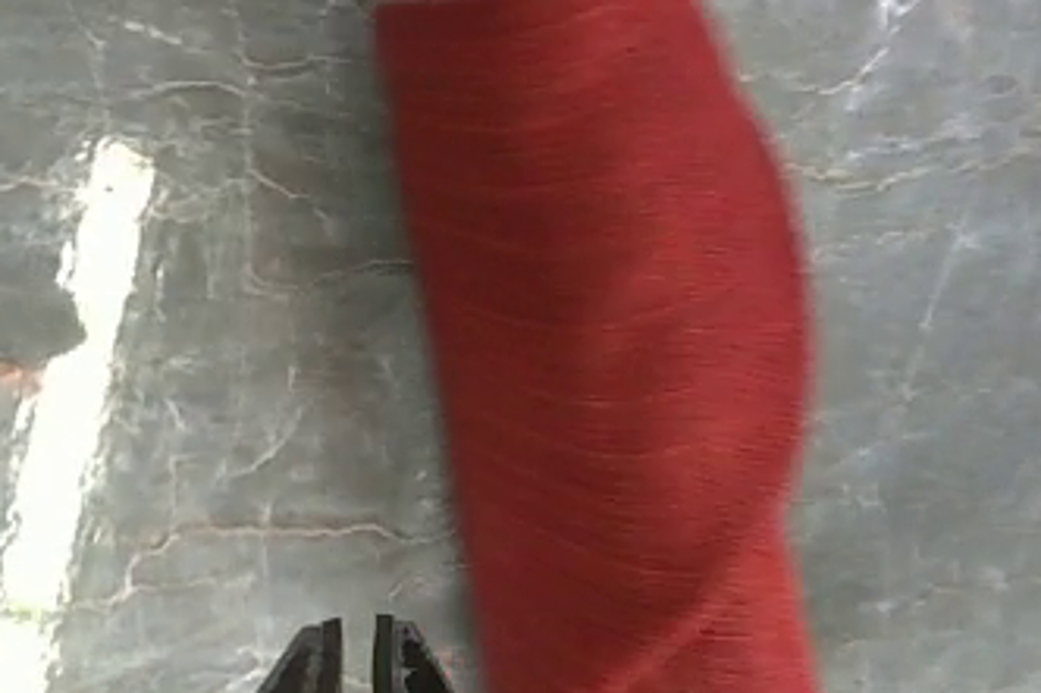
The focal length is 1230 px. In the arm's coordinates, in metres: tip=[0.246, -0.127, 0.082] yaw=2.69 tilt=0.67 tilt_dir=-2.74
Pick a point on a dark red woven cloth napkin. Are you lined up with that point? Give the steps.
Dark red woven cloth napkin: at (591, 189)
Going straight down, the gripper lands at: (163, 463)
Gap right in the picture ≈ 0.053 m
Gap up in the picture ≈ 0.048 m
Picture right, in the arm's axes = (cos(yaw), sin(yaw)) = (cos(2.69), sin(2.69)) = (-0.900, 0.436)
Picture up, in the arm's axes = (-sin(yaw), cos(yaw)) = (-0.436, -0.900)
Move = gap right * picture right + gap up * picture up = 0.053 * (-0.900, 0.436) + 0.048 * (-0.436, -0.900) = (-0.069, -0.020) m
New position = tip + move = (0.246, -0.127) + (-0.069, -0.020) = (0.177, -0.147) m
Length of the move = sqrt((-0.069)^2 + (-0.020)^2) = 0.072 m
Lined up (within 0.02 m)? 0.072 >= 0.02, so no
